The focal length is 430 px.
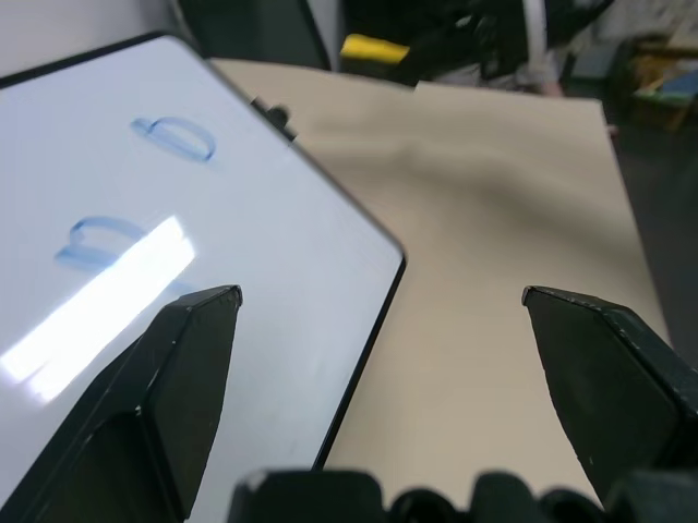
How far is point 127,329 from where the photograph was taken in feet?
0.52

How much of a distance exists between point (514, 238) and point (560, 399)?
0.809 ft

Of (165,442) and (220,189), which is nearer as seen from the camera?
(165,442)

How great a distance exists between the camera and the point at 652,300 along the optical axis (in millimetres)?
273

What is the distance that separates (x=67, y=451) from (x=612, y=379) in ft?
0.27

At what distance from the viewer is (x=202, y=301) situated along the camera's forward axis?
0.270 ft

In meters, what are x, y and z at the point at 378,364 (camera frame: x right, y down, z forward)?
(0.016, 0.053, 0.228)

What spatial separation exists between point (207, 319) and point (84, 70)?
7.26 inches

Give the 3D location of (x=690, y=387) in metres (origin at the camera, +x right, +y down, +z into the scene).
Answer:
(0.049, 0.018, 0.061)

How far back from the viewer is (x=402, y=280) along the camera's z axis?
10.99 inches

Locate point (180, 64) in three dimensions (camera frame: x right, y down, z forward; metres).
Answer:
(-0.096, -0.114, 0.241)

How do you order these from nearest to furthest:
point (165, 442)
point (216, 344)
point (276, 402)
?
point (165, 442) → point (216, 344) → point (276, 402)

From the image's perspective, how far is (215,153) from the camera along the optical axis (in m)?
0.23

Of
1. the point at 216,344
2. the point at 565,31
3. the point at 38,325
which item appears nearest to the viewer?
the point at 216,344

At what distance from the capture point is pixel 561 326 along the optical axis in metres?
0.09

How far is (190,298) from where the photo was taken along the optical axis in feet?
0.29

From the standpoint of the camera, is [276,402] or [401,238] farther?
[401,238]

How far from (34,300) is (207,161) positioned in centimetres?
10.7

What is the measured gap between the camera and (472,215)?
0.34 metres

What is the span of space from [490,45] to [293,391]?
27.2cm

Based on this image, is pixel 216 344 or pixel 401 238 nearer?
pixel 216 344

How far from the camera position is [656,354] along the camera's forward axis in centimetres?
6.7

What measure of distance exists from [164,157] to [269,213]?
0.192 ft
